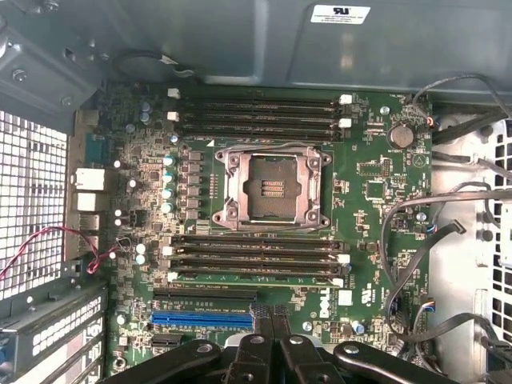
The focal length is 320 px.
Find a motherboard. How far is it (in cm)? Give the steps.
Position in the image: (253, 196)
Edges: (105, 229), (428, 229)
Apparent size = 428 - 105 = 323 px
Real size ≈ 28.3 cm
Distance from the camera = focal length × real size / apparent size = 320 × 28.3 / 323 = 28.0 cm
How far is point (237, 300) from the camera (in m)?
0.279
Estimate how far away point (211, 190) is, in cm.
28.2
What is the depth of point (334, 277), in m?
0.270
